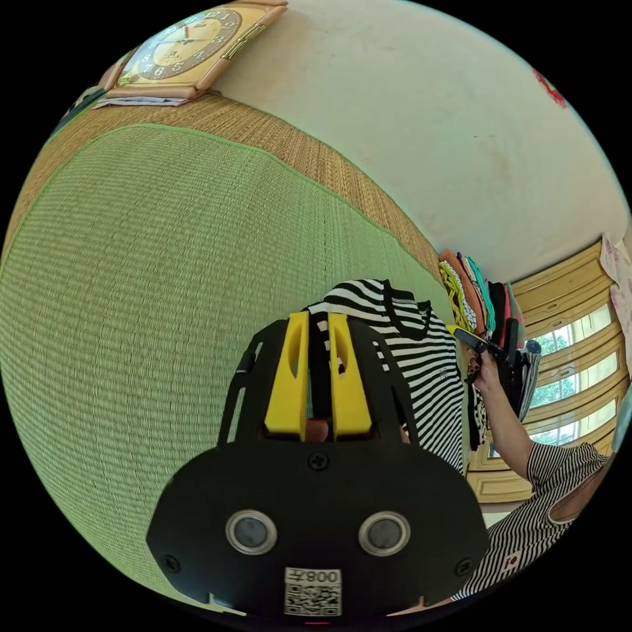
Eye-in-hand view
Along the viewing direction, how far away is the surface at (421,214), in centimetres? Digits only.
54.0

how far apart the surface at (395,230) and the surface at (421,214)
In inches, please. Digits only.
10.4

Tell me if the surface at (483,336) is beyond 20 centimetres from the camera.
yes

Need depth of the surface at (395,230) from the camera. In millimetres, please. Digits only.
414

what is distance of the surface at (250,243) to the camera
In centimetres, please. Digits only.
15.7

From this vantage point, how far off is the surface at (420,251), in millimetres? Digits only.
516

